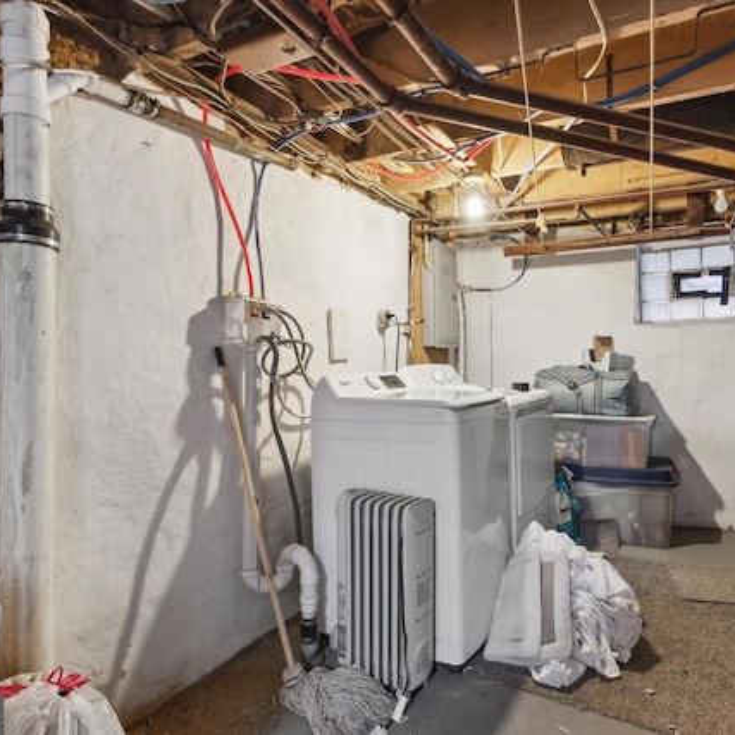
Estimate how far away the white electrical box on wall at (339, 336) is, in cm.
260.5
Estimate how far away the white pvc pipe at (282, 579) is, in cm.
192.5
